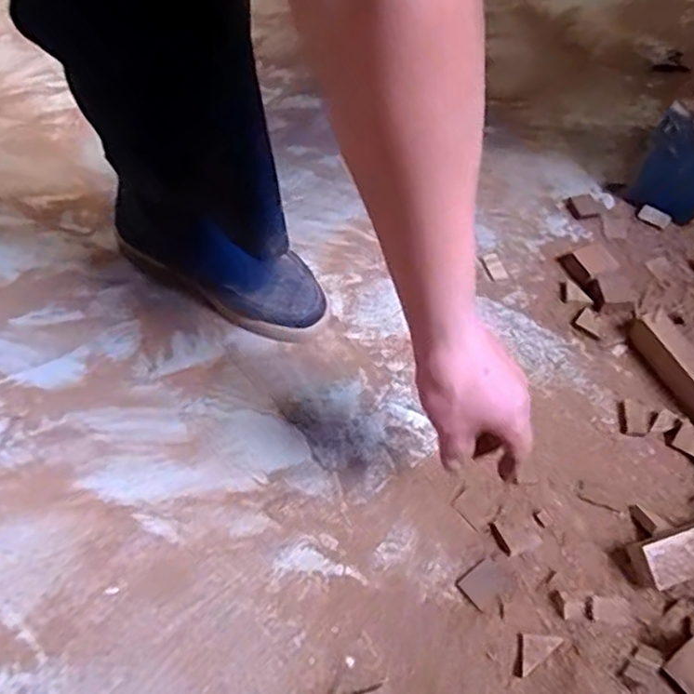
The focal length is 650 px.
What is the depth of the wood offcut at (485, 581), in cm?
54.5
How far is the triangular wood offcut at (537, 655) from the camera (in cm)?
51.3
